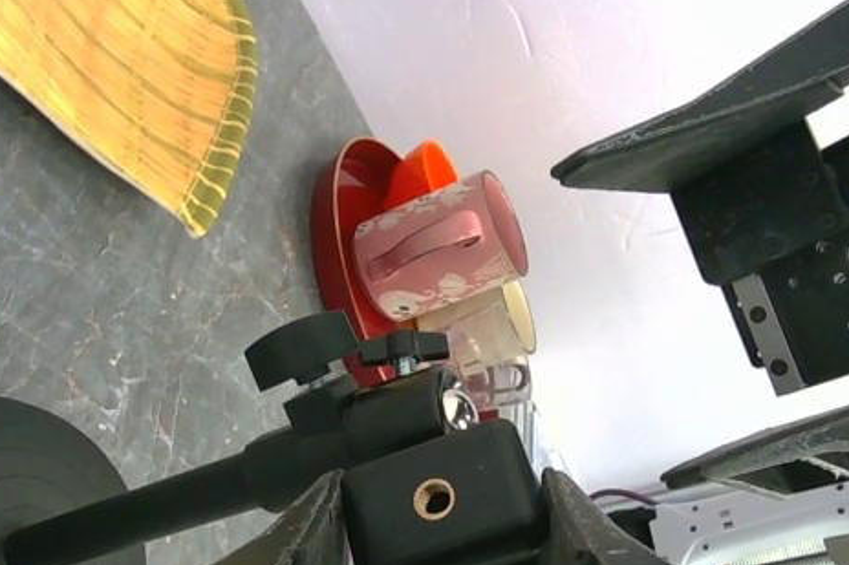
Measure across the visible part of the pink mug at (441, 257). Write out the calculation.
True size ~ 8.4 cm
Edges: (417, 197), (459, 301)
Size in the image = sqrt((459 - 417)**2 + (301 - 197)**2) = 112 px
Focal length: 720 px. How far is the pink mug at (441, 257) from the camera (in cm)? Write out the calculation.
Depth = focal length * true size / size in the image = 720 * 8.4 / 112 = 54.0 cm
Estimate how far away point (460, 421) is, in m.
0.174
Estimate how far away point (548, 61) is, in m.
0.689
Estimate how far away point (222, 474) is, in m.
0.192
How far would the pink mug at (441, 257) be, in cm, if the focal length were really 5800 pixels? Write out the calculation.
Depth = focal length * true size / size in the image = 5800 * 8.4 / 112 = 435.0 cm
